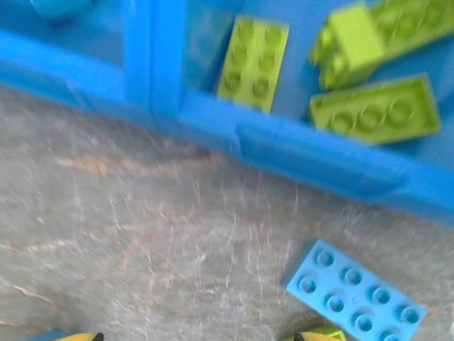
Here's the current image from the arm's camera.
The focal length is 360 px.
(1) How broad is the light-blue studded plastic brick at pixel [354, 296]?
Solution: Approximately 0.031 m.
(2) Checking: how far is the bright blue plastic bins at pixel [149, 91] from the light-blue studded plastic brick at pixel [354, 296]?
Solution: Approximately 0.139 m.
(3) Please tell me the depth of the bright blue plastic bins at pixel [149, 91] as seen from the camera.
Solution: Approximately 0.150 m.
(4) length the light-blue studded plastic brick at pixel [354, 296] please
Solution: Approximately 0.065 m.
